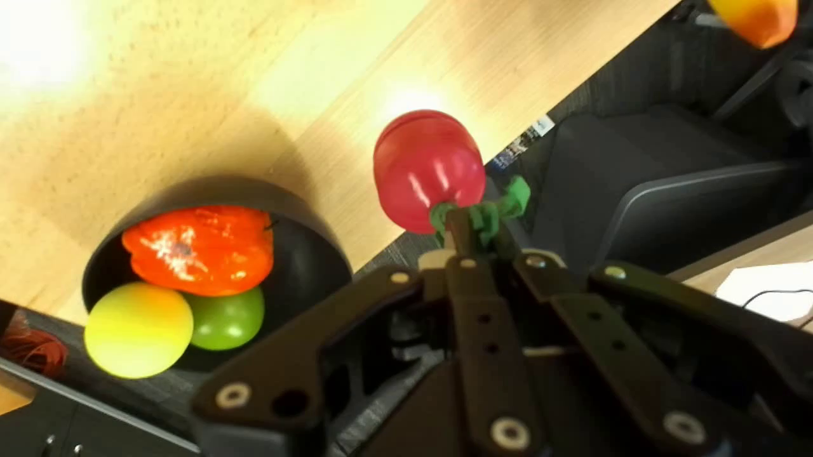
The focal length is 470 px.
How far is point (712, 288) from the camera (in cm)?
88.7
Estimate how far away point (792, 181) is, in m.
1.144
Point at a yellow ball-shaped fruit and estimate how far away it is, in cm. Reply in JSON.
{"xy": [140, 319], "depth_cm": 28.3}
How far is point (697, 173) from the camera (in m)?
1.094
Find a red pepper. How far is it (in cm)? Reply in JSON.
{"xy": [201, 248], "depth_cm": 27.8}
